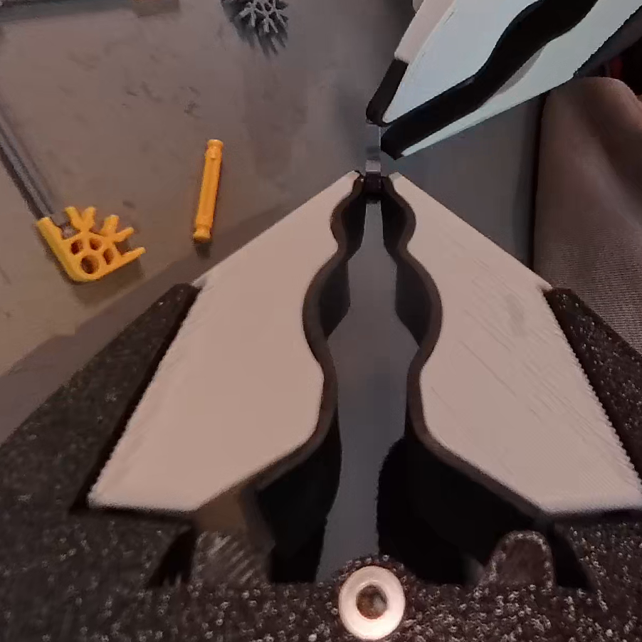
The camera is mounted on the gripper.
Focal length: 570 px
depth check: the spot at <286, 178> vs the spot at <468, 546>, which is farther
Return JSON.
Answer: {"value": "spot at <286, 178>"}
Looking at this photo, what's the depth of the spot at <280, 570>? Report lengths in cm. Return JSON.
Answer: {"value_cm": 14.3}
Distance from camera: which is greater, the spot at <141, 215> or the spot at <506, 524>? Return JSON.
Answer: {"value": "spot at <141, 215>"}
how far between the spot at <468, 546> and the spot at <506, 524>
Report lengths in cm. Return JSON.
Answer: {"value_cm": 1.1}
